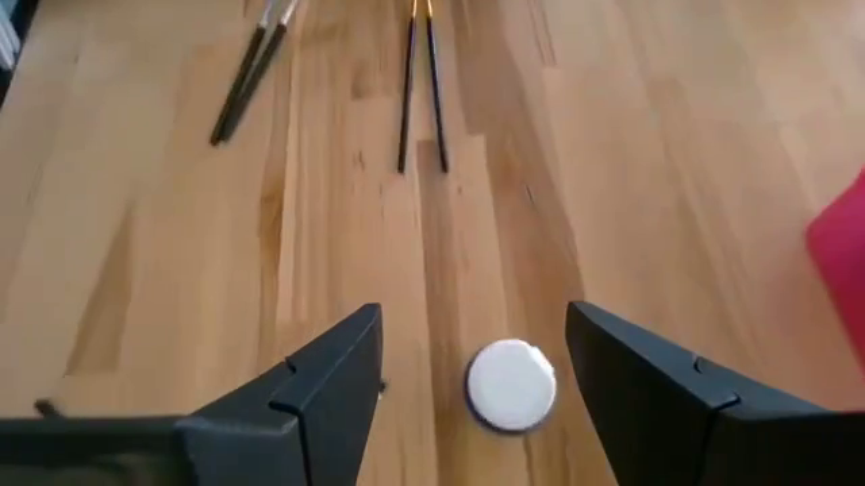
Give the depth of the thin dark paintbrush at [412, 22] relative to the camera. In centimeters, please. 32.3 cm
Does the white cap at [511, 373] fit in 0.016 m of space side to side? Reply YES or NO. NO
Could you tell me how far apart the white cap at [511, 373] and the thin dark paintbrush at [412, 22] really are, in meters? 0.280 m
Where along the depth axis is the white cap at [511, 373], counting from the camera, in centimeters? 13.7 cm
